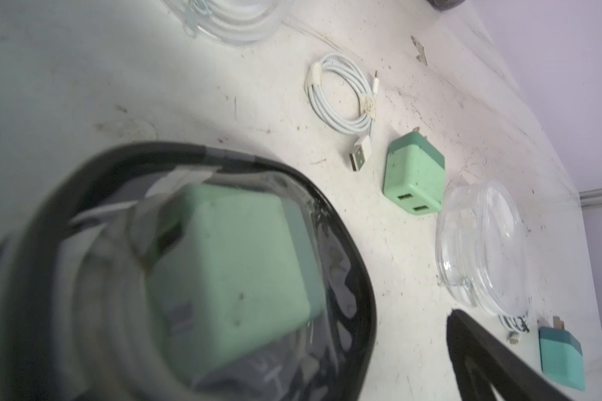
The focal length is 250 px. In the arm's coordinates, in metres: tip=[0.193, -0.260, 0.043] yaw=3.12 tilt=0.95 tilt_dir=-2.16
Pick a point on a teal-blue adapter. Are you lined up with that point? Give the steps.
Teal-blue adapter: at (559, 357)
Where the gripper would land if it went straight down: (288, 313)
Offset right in the image ≈ 0.314 m
Offset up in the image ≈ -0.070 m
Image right, in the arm's axes = (cos(yaw), sin(yaw)) = (cos(3.12), sin(3.12)) = (-1.000, 0.022)
Image up, in the arm's axes = (-sin(yaw), cos(yaw)) = (-0.022, -1.000)
Move = offset right * image right + offset up * image up = 0.314 * (-1.000, 0.022) + (-0.070) * (-0.022, -1.000) = (-0.312, 0.077) m
Goal = tip + move = (0.193, -0.260) + (-0.312, 0.077) = (-0.119, -0.183) m
Length of the move = sqrt((-0.312)^2 + 0.077^2) = 0.321 m
Lined up (within 0.02 m)? 0.321 >= 0.02, so no
